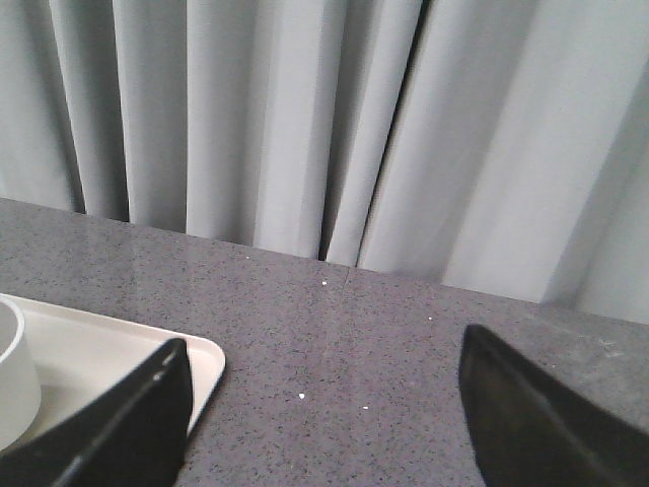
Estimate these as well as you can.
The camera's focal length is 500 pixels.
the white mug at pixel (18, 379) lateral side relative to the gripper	Left
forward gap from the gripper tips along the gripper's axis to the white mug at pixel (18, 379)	7.9 inches
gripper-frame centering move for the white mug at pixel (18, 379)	Left: 8.7 inches / down: 6.1 inches
